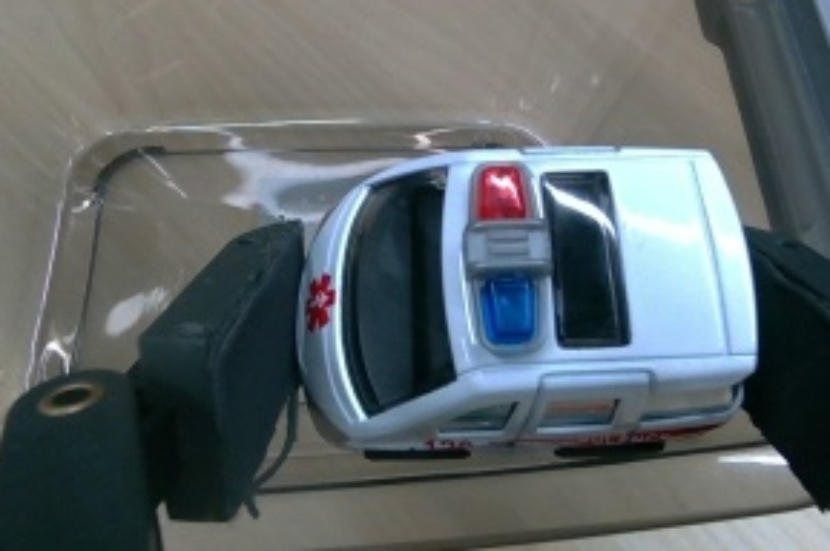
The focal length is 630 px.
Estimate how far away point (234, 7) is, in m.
0.276
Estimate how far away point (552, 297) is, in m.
0.073
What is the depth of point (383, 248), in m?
0.082
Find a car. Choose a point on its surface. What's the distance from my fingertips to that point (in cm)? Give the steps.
Where the fingertips would meet: pixel (501, 256), depth ≈ 11.2 cm
Car: pixel (527, 291), depth ≈ 7.2 cm
Ahead = object depth - fingertip depth = 7.2 - 11.2 = -4.0 cm
Right of the fingertips ≈ 0.0 cm
Down from the fingertips ≈ 0.2 cm
Straight-line distance = sqrt(ahead^2 + right^2 + down^2) = sqrt((-4.0)^2 + 0.0^2 + 0.2^2) = 4.0 cm
